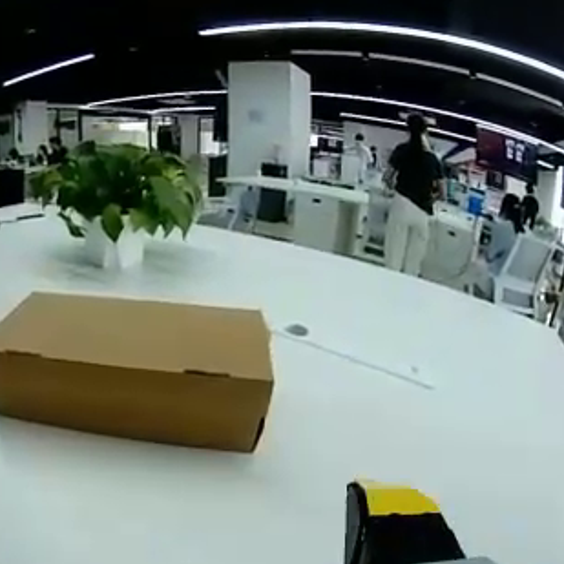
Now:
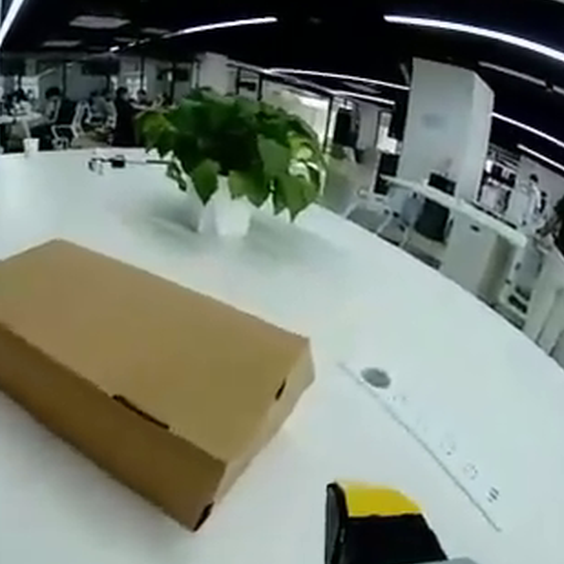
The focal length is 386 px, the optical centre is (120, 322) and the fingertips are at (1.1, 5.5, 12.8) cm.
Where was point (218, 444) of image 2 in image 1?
[261, 374]
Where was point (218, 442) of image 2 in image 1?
[260, 373]
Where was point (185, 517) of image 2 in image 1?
[242, 443]
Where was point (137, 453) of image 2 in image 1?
[195, 411]
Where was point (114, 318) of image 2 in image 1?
[134, 332]
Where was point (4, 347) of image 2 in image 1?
[55, 379]
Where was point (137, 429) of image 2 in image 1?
[195, 392]
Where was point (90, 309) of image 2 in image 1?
[113, 331]
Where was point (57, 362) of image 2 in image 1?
[124, 367]
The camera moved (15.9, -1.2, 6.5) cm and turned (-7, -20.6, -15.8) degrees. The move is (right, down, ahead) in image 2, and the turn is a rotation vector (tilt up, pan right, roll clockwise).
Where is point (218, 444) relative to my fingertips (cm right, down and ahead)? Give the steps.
Match in image 1: (261, 374)
Lens distortion: small
With the camera's turn undone = (261, 374) rotated by (7, 20.6, 15.8) degrees = (426, 398)
Parallax in x = 426 - 218 = 208 px
Pixels from centre = 426 - 120 = 306 px
Depth = (focal length · move right - pixels from centre · move ahead) / parallax = (386 · 15.9 - 306 · 6.5) / 208 = (6137.4 - 1989) / 208 = 4148.4 / 208 = 19.9 cm
Right of the camera ≈ 5.4 cm
Down from the camera ≈ 6.7 cm
Offset = (right, down, depth) - fingertips = (5.4, 6.7, 19.9) - (1.1, 5.5, 12.8) = (4.3, 1.2, 7.1) cm
Would the fingertips close on that exact spot? no
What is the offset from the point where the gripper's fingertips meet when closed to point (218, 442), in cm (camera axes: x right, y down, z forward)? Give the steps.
Match in image 1: (260, 373)
Lens distortion: small
With the camera's turn undone = (260, 373) rotated by (7, 20.6, 15.8) degrees = (425, 397)
Parallax in x = 425 - 218 = 207 px
Pixels from centre = 425 - 120 = 305 px
Depth = (focal length · move right - pixels from centre · move ahead) / parallax = (386 · 15.9 - 305 · 6.5) / 207 = (6137.4 - 1982.5) / 207 = 4154.9 / 207 = 20.1 cm
Right of the camera ≈ 5.4 cm
Down from the camera ≈ 6.7 cm
Offset = (right, down, depth) - fingertips = (5.4, 6.7, 20.1) - (1.1, 5.5, 12.8) = (4.3, 1.2, 7.3) cm
Would the fingertips close on that exact spot? no
